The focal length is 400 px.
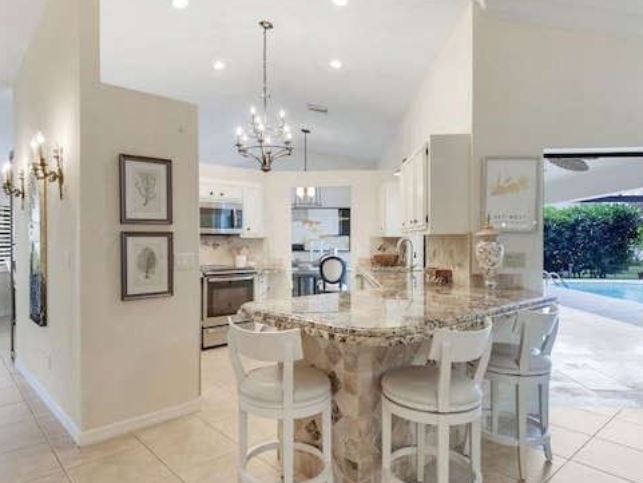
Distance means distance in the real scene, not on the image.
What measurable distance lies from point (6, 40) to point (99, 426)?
3434mm

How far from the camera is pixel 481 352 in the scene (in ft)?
5.98

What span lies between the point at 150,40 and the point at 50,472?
3.87 metres

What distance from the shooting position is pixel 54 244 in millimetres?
2983

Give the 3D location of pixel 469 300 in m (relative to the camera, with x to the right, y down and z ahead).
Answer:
(0.88, 0.35, 2.46)

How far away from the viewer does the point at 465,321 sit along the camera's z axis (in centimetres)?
198

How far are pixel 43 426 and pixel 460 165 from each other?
3649 millimetres

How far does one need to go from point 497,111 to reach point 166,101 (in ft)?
8.16

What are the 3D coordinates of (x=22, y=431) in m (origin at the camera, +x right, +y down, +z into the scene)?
(-2.12, 1.34, 2.69)

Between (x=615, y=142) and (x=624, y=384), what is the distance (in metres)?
2.23

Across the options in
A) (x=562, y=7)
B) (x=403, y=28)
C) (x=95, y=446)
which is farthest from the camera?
(x=403, y=28)

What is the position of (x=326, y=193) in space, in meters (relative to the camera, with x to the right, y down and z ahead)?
(0.08, -0.89, 7.49)

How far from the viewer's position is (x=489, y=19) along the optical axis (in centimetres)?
312

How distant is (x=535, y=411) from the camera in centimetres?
315

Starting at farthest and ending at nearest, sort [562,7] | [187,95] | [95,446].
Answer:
[187,95] > [562,7] > [95,446]

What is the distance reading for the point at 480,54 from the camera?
311 centimetres

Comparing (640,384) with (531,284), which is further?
(640,384)

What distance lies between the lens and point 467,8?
3.18 m

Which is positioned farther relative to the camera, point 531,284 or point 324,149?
point 324,149

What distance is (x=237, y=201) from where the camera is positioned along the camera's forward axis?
574cm

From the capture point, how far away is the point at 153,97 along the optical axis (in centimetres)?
288

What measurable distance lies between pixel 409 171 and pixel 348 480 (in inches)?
105

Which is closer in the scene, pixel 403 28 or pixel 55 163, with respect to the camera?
pixel 55 163
